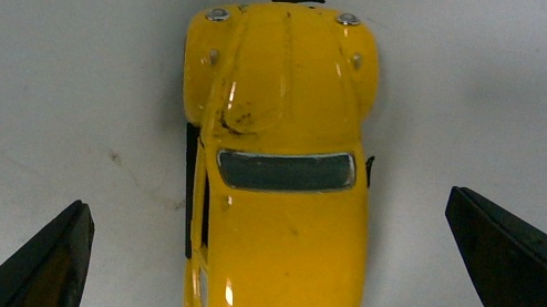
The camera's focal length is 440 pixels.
For the gripper to line up with the toy at (279,77), what vertical move in the gripper frame is needed in inches? 1.1 inches up.
What advance is still needed to bring the fingertips level with the toy at (279,77) in inches? 0.4 inches.
